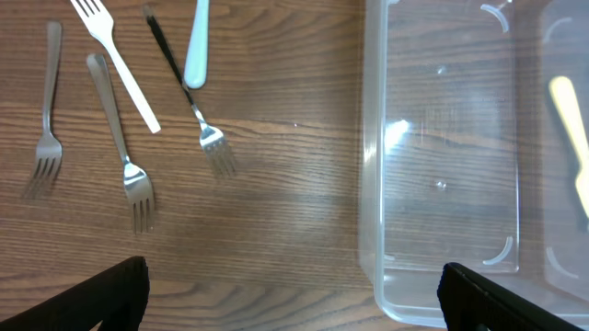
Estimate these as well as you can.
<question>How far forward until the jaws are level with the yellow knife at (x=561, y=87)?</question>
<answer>24.6cm.</answer>
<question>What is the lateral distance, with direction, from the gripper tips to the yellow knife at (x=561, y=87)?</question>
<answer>28.0cm right.</answer>
